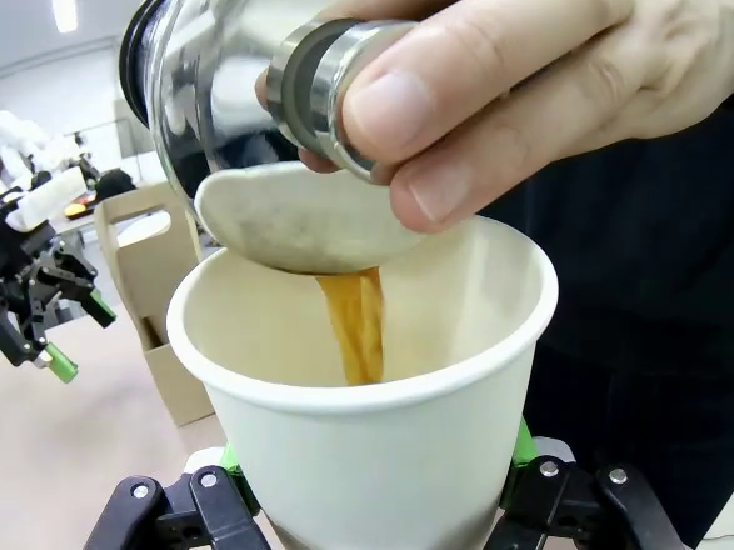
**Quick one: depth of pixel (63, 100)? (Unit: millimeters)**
4792 millimeters

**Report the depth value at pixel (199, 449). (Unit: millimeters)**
381 millimeters

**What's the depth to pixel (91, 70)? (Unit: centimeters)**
489.4 centimeters

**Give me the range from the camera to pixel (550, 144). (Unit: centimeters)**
8.8 centimeters

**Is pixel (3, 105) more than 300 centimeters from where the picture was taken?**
yes

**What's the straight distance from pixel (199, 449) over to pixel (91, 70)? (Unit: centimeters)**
642.4 centimeters

